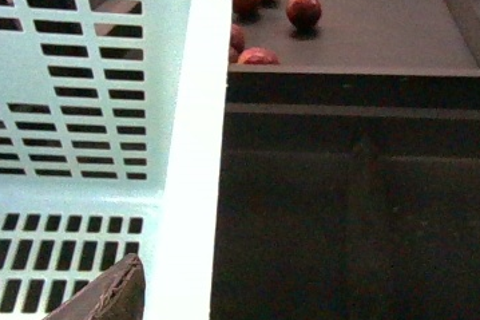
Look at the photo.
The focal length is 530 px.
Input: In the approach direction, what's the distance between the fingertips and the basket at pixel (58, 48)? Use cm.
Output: roughly 20.6 centimeters
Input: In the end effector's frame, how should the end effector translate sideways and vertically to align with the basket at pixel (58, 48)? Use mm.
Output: left 152 millimeters, down 24 millimeters
